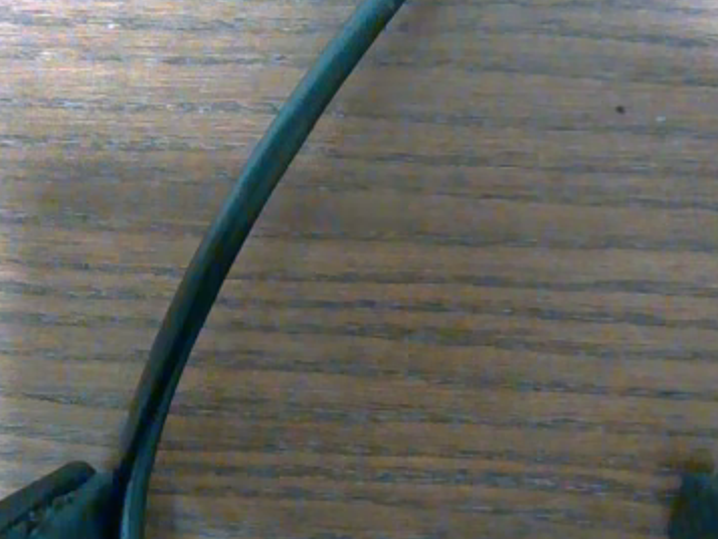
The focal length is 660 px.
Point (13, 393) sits 4.1in from the camera.
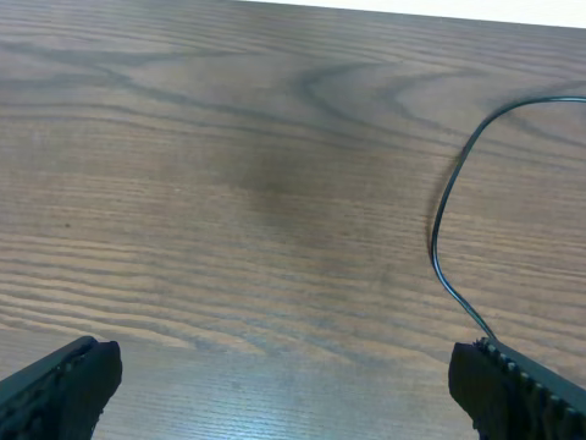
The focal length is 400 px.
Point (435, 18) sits 16.3in from the camera.
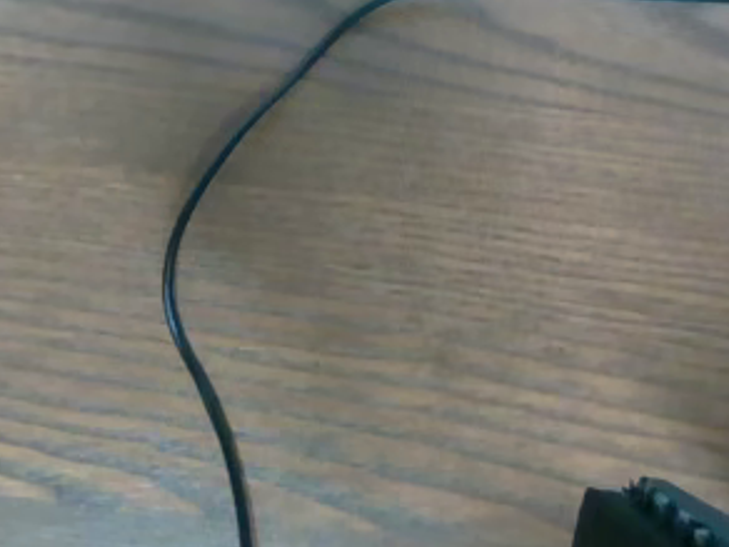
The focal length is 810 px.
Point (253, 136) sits 14.3in from the camera.
